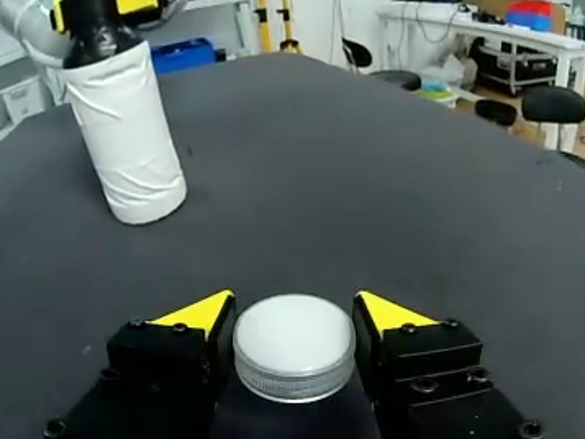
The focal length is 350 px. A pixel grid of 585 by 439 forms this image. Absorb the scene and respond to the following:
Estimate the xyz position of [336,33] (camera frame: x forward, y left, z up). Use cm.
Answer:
(237.9, -34.3, 142.8)

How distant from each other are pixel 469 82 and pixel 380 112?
116.32 inches

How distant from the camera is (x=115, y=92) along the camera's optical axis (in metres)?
0.182

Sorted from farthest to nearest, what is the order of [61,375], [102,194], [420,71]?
1. [420,71]
2. [102,194]
3. [61,375]

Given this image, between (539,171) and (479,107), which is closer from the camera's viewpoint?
(539,171)

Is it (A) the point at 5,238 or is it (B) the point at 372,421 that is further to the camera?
(A) the point at 5,238

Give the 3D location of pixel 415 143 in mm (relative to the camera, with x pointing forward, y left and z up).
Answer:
(303, -115, 69)

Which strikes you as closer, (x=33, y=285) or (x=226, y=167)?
(x=33, y=285)

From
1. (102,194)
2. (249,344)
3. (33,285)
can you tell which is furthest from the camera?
(102,194)

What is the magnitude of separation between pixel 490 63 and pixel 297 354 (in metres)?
3.536

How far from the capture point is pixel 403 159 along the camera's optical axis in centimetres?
28.2

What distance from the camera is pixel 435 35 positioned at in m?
2.416

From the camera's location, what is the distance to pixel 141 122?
0.202 metres

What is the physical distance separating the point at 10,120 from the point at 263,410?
2174mm

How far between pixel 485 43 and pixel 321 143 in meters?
3.290

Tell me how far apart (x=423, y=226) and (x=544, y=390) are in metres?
0.128

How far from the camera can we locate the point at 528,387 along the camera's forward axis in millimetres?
109

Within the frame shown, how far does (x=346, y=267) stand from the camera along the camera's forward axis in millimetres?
189

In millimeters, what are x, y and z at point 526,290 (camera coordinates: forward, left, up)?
(151, -123, -42)

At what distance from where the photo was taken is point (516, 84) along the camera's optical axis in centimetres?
257.4

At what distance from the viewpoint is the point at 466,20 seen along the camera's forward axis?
157.6 centimetres

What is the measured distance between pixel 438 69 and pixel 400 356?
9.933 ft

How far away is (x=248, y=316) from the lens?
0.113 meters
